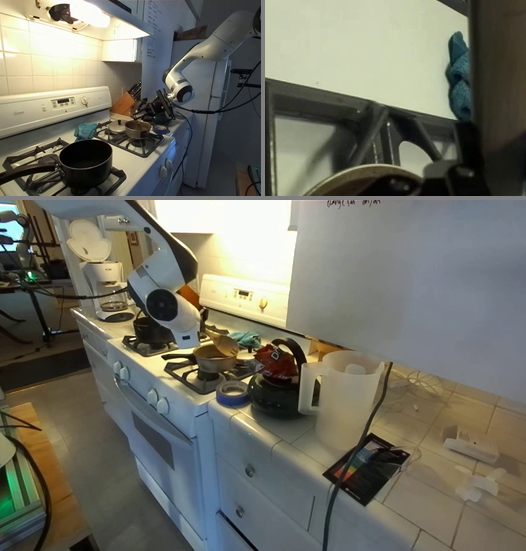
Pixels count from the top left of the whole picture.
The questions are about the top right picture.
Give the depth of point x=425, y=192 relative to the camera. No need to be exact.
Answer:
Estimated at 12 centimetres.
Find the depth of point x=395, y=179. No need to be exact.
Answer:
The depth is 12 centimetres.
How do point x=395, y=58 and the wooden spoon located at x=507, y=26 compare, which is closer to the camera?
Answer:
That would be the wooden spoon located at x=507, y=26.
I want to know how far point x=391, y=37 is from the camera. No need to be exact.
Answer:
Somewhere near 41 centimetres.
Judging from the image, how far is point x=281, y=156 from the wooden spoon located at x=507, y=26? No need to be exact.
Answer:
Straight line: 20 centimetres.
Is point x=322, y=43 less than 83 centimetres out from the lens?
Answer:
yes
